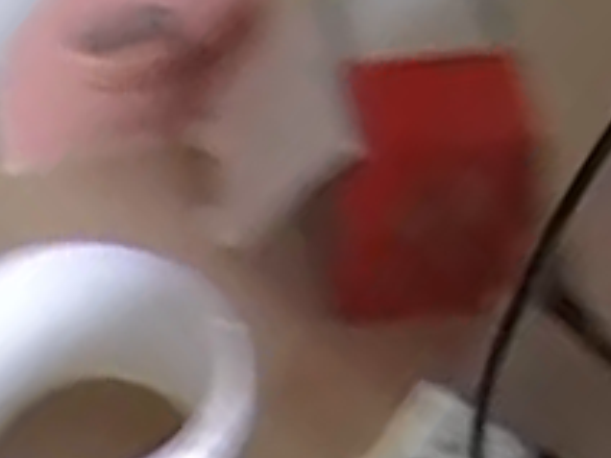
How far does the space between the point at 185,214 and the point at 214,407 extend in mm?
271

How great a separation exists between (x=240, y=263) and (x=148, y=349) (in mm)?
206

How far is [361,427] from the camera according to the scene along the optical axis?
66.55 inches

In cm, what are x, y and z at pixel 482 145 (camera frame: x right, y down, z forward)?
(15.9, -7.5, 148.5)

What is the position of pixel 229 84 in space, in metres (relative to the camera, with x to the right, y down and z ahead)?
(-0.077, -0.144, 1.659)

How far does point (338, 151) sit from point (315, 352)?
24.3cm

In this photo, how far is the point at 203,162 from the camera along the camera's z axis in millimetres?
1680

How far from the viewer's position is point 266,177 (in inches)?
63.48

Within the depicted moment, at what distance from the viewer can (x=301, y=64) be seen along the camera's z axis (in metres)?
1.626

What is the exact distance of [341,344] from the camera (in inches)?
65.62

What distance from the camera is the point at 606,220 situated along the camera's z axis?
123.0cm

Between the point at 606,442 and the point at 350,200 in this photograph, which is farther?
the point at 350,200

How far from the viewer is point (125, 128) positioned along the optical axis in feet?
5.681

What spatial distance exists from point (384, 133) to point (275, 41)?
0.186 metres

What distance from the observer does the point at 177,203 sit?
5.450 ft

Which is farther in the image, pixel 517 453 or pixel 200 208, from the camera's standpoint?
pixel 200 208

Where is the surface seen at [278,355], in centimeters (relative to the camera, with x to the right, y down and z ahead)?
(-2.8, 13.1, 169.3)

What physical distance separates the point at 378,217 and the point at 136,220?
261 mm

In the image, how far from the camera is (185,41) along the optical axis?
1.661m

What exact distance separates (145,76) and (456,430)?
1.664ft

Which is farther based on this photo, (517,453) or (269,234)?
(269,234)
